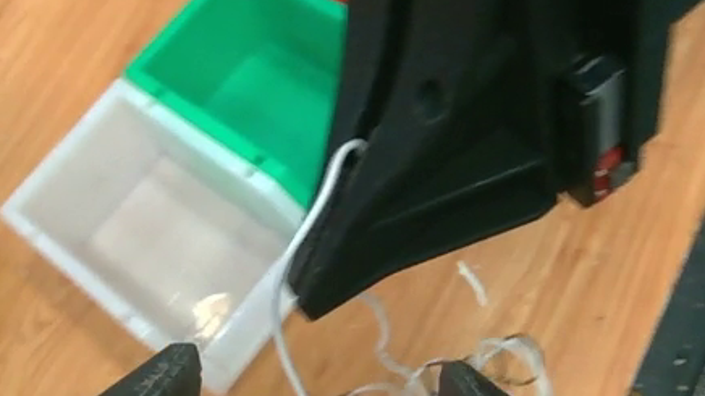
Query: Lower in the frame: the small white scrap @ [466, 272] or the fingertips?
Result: the fingertips
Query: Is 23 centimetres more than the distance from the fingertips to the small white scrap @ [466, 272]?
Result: no
